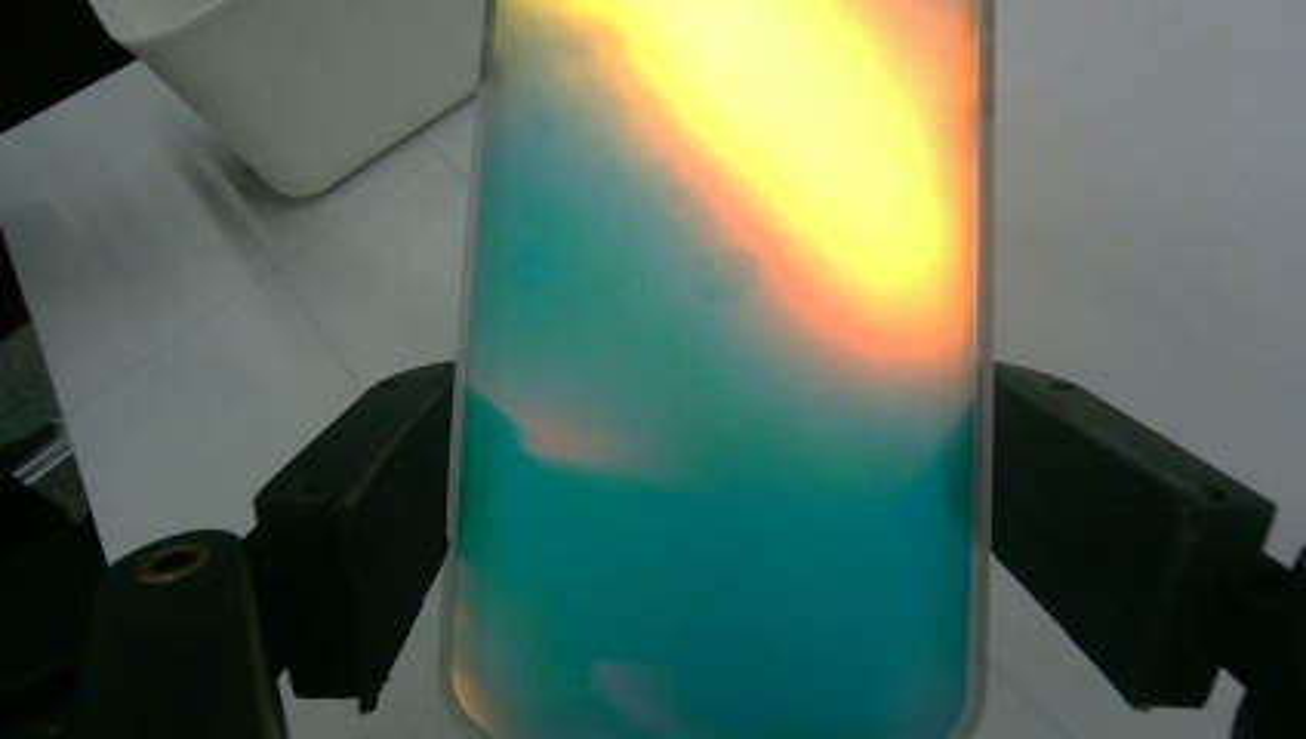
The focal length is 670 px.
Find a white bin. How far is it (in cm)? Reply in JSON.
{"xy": [315, 78], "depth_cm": 28.0}
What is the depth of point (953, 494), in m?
0.08
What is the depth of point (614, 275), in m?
0.08
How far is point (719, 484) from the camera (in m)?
0.08
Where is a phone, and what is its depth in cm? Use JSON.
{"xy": [713, 574], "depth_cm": 8.1}
